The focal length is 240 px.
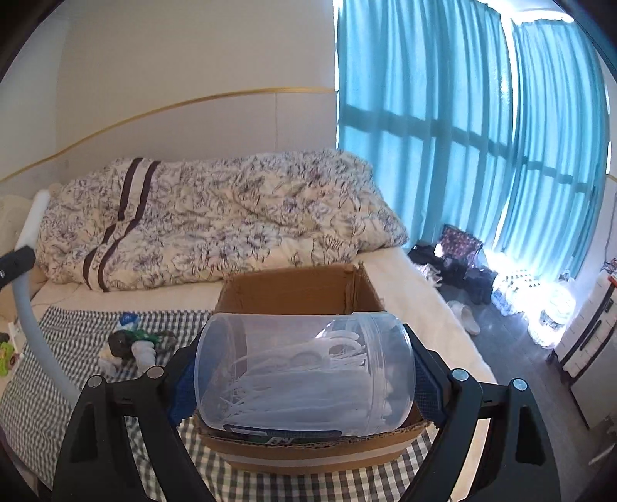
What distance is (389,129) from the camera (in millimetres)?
1239

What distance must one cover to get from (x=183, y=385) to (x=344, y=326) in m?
0.07

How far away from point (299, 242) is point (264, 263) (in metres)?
0.10

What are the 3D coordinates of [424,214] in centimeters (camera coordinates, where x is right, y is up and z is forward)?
(88.4, 33.8, 163.7)

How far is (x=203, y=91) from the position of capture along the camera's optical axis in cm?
96.2

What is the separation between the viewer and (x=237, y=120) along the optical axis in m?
1.08

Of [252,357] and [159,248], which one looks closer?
[252,357]

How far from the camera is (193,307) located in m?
0.53

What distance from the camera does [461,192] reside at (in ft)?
5.08

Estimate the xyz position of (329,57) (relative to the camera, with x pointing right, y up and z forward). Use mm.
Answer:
(115, 1092, 942)

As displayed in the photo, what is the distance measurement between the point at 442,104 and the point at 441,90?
107mm

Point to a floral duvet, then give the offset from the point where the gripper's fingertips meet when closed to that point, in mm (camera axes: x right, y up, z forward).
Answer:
[215,221], offset (-317, 167, 636)

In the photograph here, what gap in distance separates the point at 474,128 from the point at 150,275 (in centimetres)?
207.2

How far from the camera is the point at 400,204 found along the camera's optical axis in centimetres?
151.1

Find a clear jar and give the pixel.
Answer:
(304, 367)

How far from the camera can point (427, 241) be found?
1.77m

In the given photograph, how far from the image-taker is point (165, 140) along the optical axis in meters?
1.05

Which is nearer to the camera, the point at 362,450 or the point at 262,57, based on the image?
the point at 362,450

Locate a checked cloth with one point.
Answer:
[80,382]

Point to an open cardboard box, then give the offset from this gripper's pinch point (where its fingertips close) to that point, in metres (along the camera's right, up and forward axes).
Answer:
(292, 289), offset (-0.028, -0.013, 0.267)

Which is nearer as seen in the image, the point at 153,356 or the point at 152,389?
the point at 152,389
